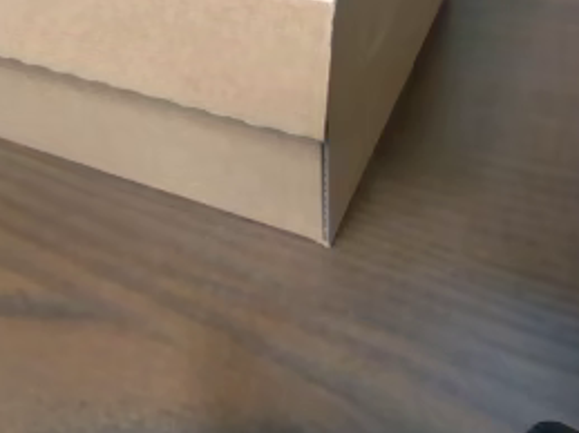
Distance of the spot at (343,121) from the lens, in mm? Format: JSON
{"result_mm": 194}
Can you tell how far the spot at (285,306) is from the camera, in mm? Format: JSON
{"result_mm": 225}
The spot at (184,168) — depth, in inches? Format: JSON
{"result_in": 9.0}
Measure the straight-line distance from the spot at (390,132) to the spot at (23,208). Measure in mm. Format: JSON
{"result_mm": 133}
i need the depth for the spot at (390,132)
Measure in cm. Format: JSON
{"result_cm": 26.2}
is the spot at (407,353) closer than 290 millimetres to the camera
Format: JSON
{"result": true}
